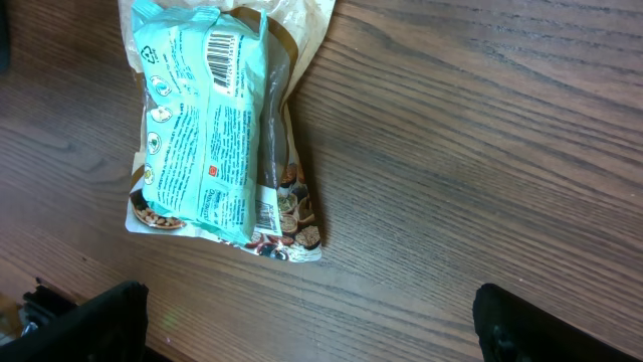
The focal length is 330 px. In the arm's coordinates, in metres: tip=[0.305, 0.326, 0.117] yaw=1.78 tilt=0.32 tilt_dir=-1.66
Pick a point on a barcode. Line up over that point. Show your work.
Barcode: pixel (226, 55)
Going straight down, the gripper lands at: (379, 173)
Gap right in the picture ≈ -0.065 m
Gap up in the picture ≈ 0.068 m
Picture right, in the arm's axes = (cos(yaw), sin(yaw)) = (cos(1.78), sin(1.78)) = (-0.208, 0.978)
Picture up, in the arm's axes = (-sin(yaw), cos(yaw)) = (-0.978, -0.208)
Move = gap right × picture right + gap up × picture up = -0.065 × (-0.208, 0.978) + 0.068 × (-0.978, -0.208) = (-0.053, -0.078) m
Target = tip + move = (0.305, 0.326) + (-0.053, -0.078) = (0.252, 0.248) m
Distance to move = √((-0.053)² + (-0.078)²) = 0.094 m
Already lined up (within 0.02 m)? 0.094 ≥ 0.02, so no
